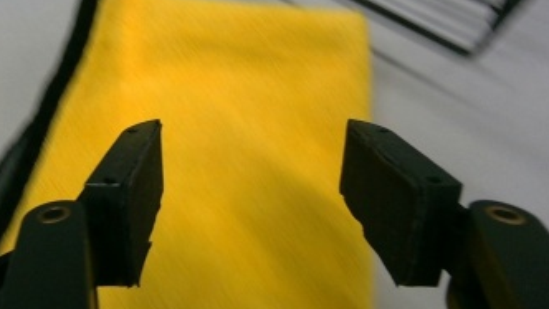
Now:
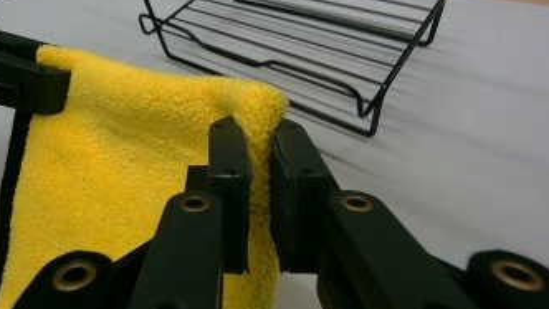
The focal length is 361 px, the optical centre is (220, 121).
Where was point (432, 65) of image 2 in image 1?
out of view
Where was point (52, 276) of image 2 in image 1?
on the gripper
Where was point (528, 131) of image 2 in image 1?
out of view
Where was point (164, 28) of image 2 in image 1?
out of view
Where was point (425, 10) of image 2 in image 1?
out of view
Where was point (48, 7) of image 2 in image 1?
out of view
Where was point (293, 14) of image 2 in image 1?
out of view
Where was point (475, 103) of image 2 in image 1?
out of view
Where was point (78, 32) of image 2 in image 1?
out of view
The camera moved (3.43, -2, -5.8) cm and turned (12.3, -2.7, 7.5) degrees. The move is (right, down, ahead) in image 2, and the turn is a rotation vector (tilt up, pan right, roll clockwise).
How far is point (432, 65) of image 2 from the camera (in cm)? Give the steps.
Match in image 1: out of view, so can't triangulate
Depth ~ 27.0 cm
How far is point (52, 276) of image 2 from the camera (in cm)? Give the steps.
Match in image 1: it moves with the camera, so can't triangulate
Depth ~ 5.2 cm
